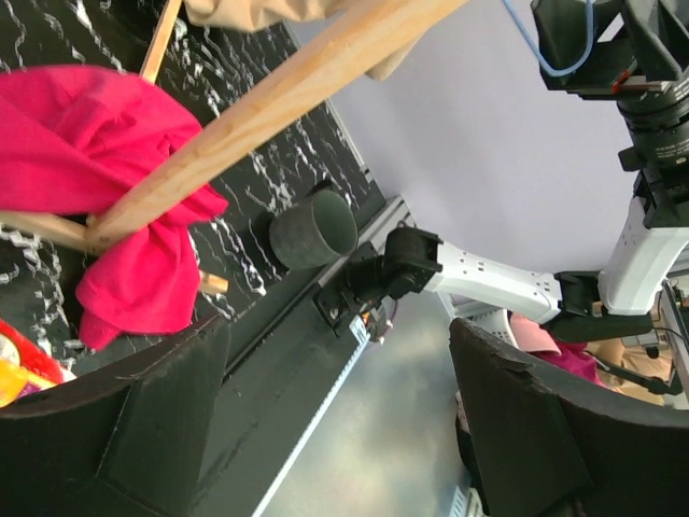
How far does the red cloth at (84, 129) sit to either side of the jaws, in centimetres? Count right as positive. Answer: -19.9
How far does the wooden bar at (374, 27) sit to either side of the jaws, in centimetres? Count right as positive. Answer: +1.3
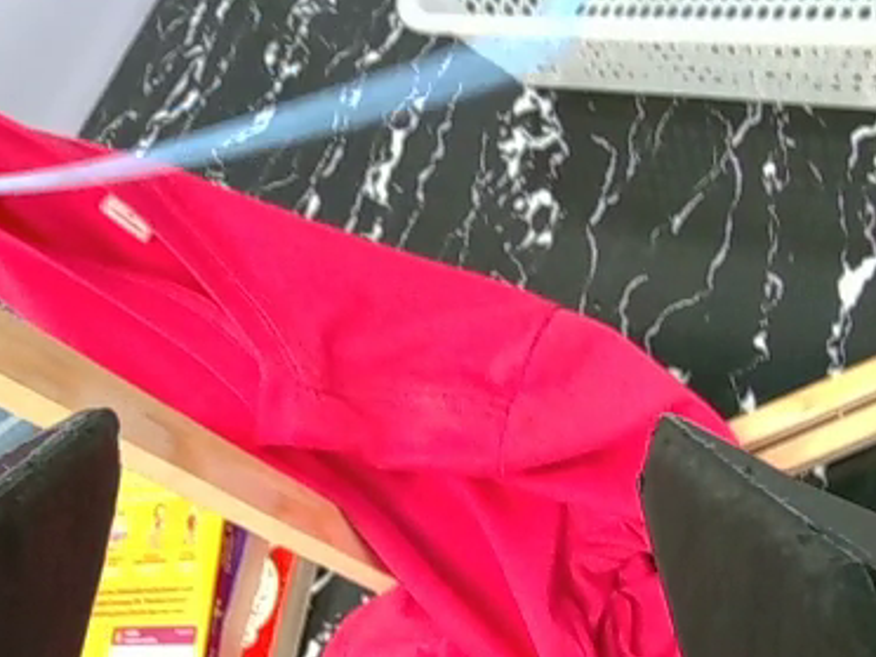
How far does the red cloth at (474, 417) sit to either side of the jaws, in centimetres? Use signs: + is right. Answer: +4.4
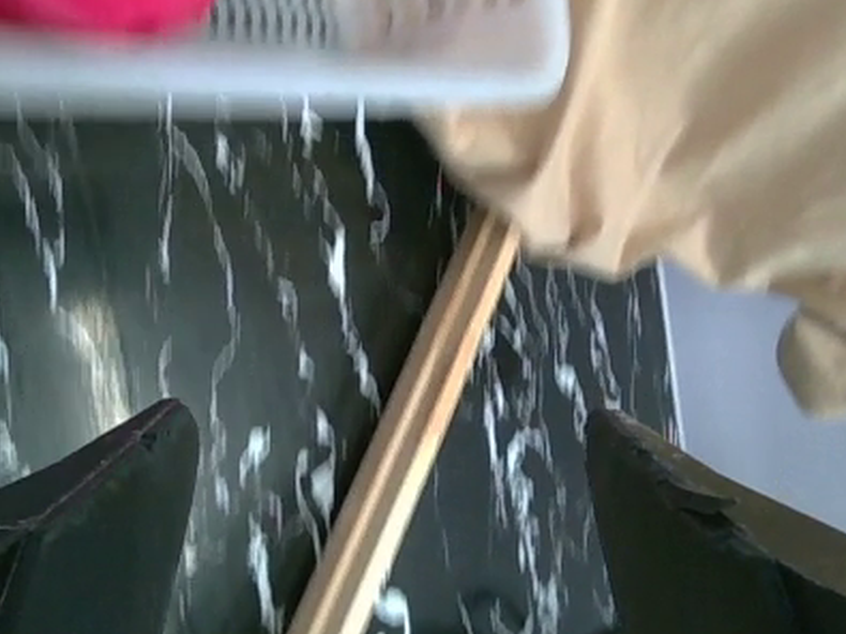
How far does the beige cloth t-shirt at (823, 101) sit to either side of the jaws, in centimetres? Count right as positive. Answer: +21.8
